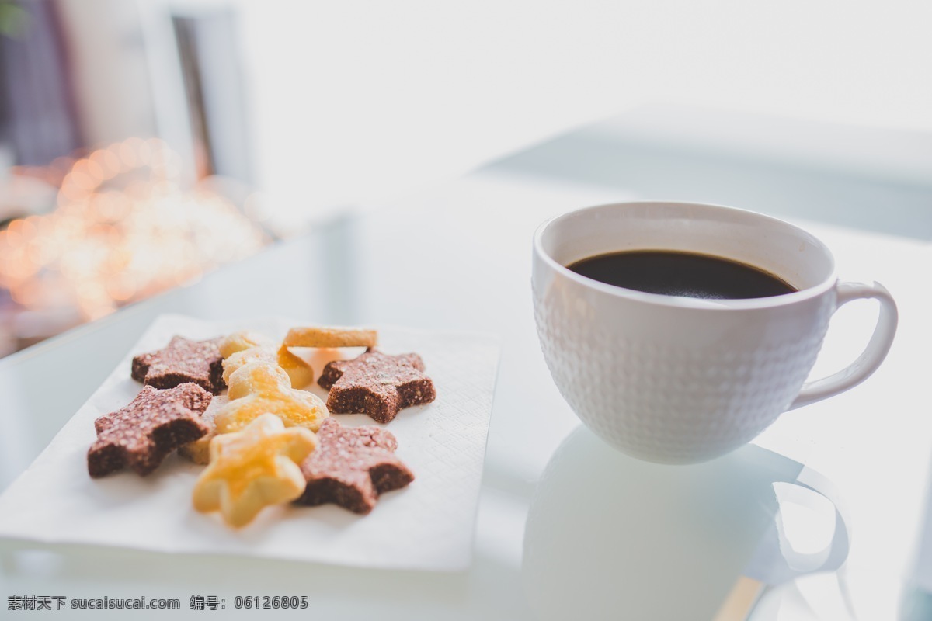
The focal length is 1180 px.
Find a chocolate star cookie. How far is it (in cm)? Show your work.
Pixel: (148, 429)
Opposite edges: (88, 463), (210, 393)
Apparent size = √((210 − 88)² + (463 − 393)²) = 141 px
Real size ≈ 4.8 cm
Distance = focal length × real size ÷ apparent size = 1180 × 4.8 ÷ 141 = 40.2 cm
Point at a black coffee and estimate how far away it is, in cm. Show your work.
Pixel: (682, 275)
Opposite edges: (568, 265), (794, 289)
Apparent size = √((794 − 568)² + (289 − 265)²) = 227 px
Real size ≈ 8.3 cm
Distance = focal length × real size ÷ apparent size = 1180 × 8.3 ÷ 227 = 43.1 cm
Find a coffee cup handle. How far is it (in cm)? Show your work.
Pixel: (867, 353)
Opposite edges: (794, 409), (886, 290)
Apparent size = √((886 − 794)² + (409 − 290)²) = 150 px
Real size ≈ 5.2 cm
Distance = focal length × real size ÷ apparent size = 1180 × 5.2 ÷ 150 = 40.9 cm
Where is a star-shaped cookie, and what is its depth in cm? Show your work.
Pixel: (253, 470)
Opposite edges: (199, 510), (307, 430)
Apparent size = √((307 − 199)² + (510 − 430)²) = 134 px
Real size ≈ 4.4 cm
Distance = focal length × real size ÷ apparent size = 1180 × 4.4 ÷ 134 = 38.7 cm
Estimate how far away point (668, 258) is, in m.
0.444
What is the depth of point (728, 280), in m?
0.428
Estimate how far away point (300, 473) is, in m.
0.386
